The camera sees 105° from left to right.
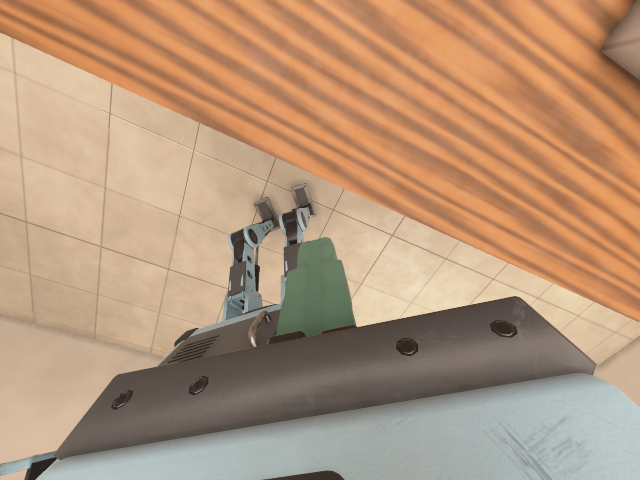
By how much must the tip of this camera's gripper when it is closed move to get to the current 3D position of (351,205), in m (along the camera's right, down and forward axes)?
(0.182, -0.206, 1.267)

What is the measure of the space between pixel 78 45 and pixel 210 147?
2.916ft

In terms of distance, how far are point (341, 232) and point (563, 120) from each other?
3.585 ft

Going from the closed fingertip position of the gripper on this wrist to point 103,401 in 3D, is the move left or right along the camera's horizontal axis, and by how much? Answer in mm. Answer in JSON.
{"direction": "left", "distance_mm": 54}

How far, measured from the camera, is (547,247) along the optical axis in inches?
23.35

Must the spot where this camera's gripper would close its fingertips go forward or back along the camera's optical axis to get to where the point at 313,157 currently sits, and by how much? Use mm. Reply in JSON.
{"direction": "forward", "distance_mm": 342}

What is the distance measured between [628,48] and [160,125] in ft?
5.068

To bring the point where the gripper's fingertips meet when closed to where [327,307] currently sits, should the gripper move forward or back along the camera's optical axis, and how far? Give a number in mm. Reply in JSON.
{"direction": "back", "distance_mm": 61}

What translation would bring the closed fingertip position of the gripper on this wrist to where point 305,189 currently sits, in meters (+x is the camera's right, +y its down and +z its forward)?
(-0.078, -0.284, 1.198)

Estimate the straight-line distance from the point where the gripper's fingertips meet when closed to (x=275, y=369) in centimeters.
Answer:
9.7

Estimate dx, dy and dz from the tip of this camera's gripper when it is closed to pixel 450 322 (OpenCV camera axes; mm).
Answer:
(31, 11, -94)

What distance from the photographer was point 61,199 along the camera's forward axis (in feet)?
4.536

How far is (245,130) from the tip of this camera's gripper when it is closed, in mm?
410

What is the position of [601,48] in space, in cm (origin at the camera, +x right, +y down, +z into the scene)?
(47.6, -32.4, 41.8)

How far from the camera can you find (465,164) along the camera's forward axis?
50.4 centimetres

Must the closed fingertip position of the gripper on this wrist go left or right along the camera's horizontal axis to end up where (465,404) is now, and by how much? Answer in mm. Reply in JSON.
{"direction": "right", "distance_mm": 26}

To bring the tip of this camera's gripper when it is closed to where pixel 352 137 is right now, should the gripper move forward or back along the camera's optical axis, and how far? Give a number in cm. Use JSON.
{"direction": "forward", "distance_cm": 32.6}

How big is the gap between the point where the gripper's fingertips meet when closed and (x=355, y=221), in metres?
1.333

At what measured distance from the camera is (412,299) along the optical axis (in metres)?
1.732

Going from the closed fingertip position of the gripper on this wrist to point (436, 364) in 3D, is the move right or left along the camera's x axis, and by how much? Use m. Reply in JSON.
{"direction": "right", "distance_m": 0.024}
